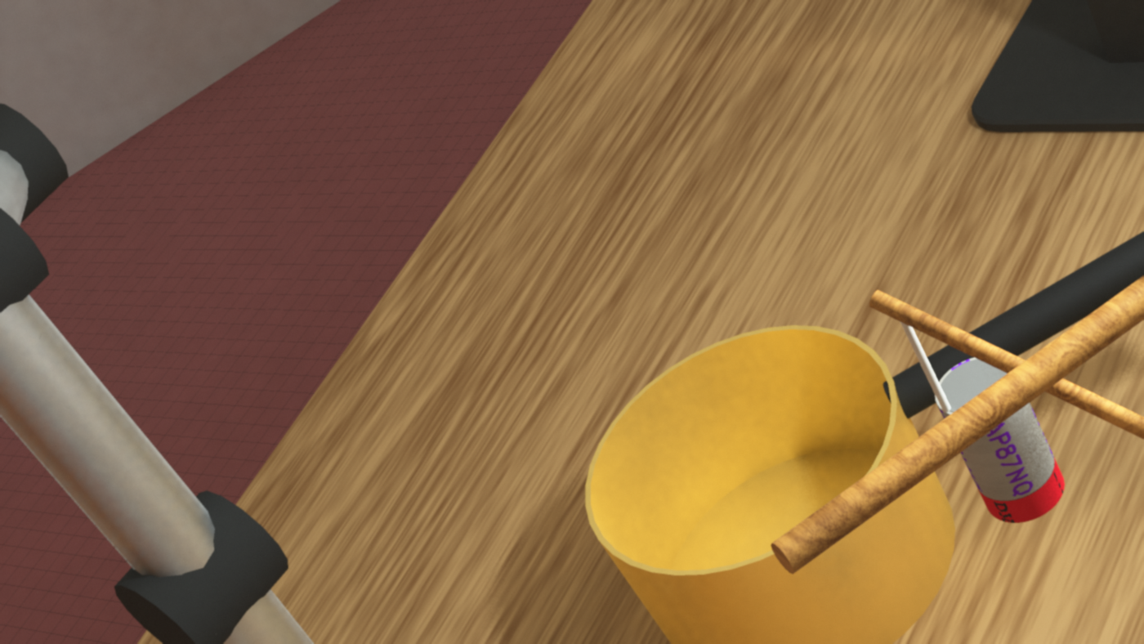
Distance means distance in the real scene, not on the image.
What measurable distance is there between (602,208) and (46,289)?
2420 mm

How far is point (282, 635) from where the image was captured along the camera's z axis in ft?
3.452

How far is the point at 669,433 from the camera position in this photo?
1.173 meters

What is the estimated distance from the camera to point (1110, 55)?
1.326 m

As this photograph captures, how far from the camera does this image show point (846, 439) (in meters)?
1.186

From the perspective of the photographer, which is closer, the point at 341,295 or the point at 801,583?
the point at 801,583

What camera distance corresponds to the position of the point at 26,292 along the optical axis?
93.7cm

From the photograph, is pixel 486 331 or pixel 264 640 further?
pixel 486 331

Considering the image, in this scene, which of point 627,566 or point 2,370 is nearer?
point 2,370

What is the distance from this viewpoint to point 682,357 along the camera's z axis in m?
1.321

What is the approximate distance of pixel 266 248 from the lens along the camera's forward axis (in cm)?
348.3

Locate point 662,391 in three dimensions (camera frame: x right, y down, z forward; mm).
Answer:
(49, 38, 1162)

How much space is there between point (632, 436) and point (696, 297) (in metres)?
0.221

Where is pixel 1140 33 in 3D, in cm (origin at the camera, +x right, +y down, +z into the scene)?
(34.2, -17.4, 130.1)

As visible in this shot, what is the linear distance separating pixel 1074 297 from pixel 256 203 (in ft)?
8.821

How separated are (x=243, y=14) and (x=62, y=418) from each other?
10.209 ft

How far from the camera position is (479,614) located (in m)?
1.232
